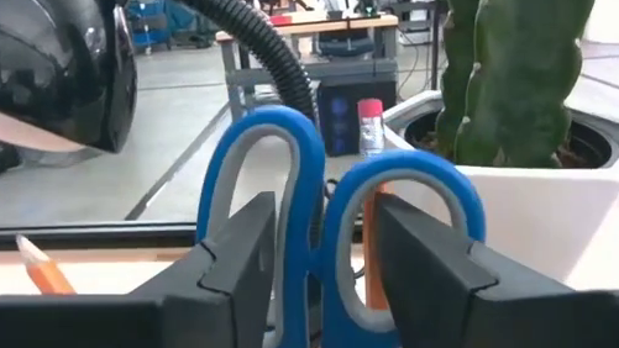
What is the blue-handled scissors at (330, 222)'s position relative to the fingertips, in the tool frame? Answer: left: 0.1 cm, down: 0.0 cm and back: 0.5 cm
